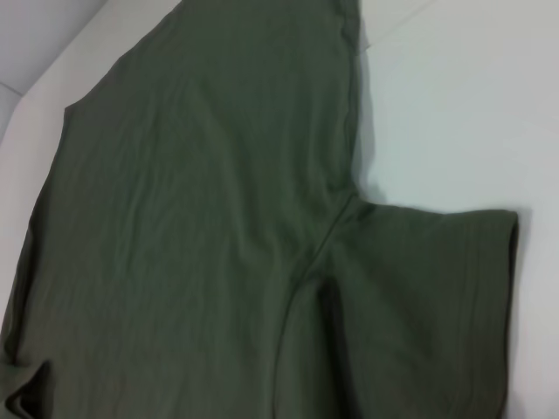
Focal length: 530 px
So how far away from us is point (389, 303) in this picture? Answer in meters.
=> ~0.259 meters
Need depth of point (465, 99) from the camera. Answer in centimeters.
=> ~28.8 centimeters
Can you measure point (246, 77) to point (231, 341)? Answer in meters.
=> ~0.244 meters
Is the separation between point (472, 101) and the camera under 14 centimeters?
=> no
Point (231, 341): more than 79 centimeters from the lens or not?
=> no
